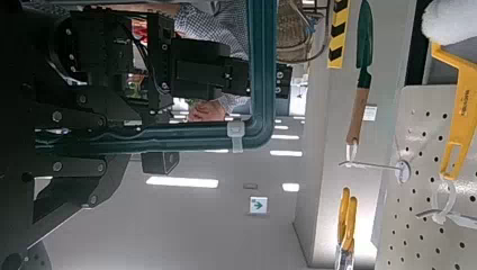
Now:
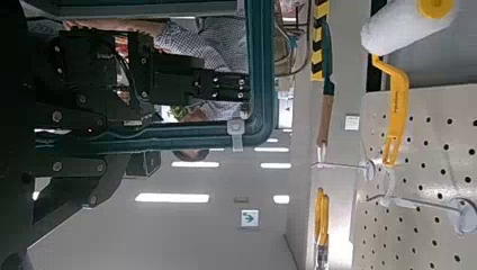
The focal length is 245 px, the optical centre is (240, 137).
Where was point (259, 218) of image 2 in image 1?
[268, 205]
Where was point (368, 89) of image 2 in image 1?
[408, 82]
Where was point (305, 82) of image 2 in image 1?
[321, 70]
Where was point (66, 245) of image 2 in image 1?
[81, 224]
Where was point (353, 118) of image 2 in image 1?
[371, 108]
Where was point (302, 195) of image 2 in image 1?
[312, 184]
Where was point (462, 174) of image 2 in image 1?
out of view
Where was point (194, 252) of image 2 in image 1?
[202, 236]
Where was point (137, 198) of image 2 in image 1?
[148, 181]
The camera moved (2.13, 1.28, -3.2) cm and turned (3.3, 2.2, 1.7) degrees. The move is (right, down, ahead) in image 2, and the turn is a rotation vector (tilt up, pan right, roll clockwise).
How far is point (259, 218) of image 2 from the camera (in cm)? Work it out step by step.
Match in image 1: (268, 205)
Lens distortion: small
With the camera's turn undone = (268, 205) rotated by (-3.3, -2.2, -1.7) degrees = (261, 219)
Shift in x = 261 - 259 = 2 px, too small to triangulate
Estimated depth ≈ 333.4 cm
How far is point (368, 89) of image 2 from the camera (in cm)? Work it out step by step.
Match in image 1: (408, 82)
Lens distortion: small
With the camera's turn undone = (408, 82) rotated by (-3.3, -2.2, -1.7) degrees = (391, 93)
Shift in x = 391 - 368 = 23 px
Pixels from centre = 391 - 240 = 151 px
Depth = (focal length · move right - pixels from centre · move ahead) / shift = (245 · 2.13 - 151 · (-3.2)) / 23 = (521.85 - (-483.2)) / 23 = 1005.05 / 23 = 43.7 cm
